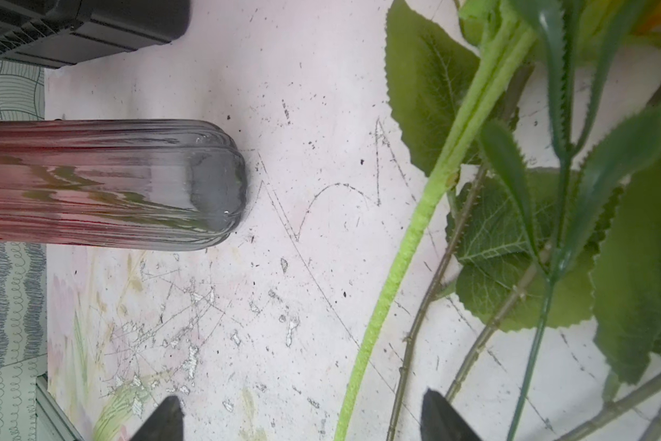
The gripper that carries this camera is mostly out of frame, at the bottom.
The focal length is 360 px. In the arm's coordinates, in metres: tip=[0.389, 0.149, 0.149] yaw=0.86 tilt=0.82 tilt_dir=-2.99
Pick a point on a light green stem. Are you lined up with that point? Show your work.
Light green stem: pixel (393, 274)
Where the gripper would land if lowered straight down: (451, 314)
Gap right in the picture ≈ -0.009 m
Gap up in the picture ≈ 0.025 m
Picture right, in the arm's axes = (cos(yaw), sin(yaw)) = (cos(0.86), sin(0.86)) = (0.652, 0.758)
Picture up, in the arm's axes = (-sin(yaw), cos(yaw)) = (-0.758, 0.652)
Move = gap right × picture right + gap up × picture up = -0.009 × (0.652, 0.758) + 0.025 × (-0.758, 0.652) = (-0.025, 0.009) m
Goal = tip + move = (0.389, 0.149) + (-0.025, 0.009) = (0.364, 0.158) m
Length of the move = √((-0.025)² + 0.009²) = 0.027 m
Lined up (within 0.02 m)? 0.027 ≥ 0.02, so no
